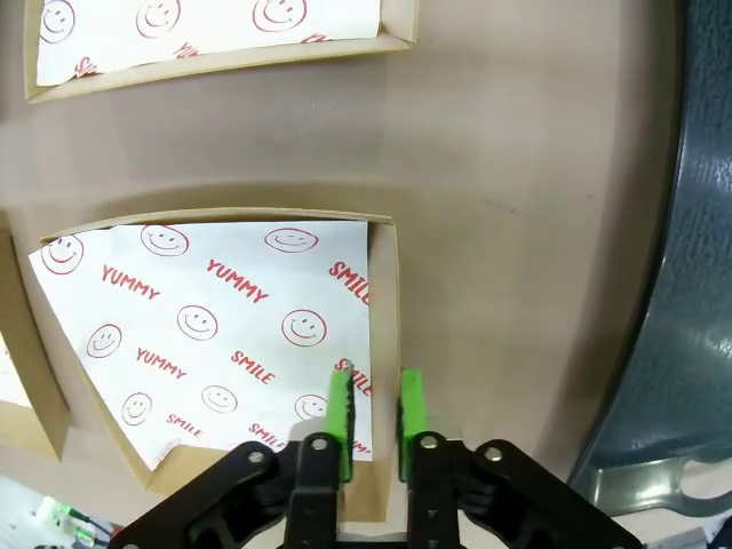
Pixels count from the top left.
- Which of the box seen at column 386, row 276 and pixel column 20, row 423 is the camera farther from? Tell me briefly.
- Pixel column 20, row 423, I'd say.
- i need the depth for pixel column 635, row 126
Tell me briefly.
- About 12.1 cm.
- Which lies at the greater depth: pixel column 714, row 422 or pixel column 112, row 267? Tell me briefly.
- Pixel column 714, row 422 is the more distant one.
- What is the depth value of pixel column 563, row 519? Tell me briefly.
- Close to 7.4 cm.
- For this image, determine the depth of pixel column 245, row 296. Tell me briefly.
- Somewhere near 15.2 cm.
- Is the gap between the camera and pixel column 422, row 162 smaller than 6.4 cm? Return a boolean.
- False
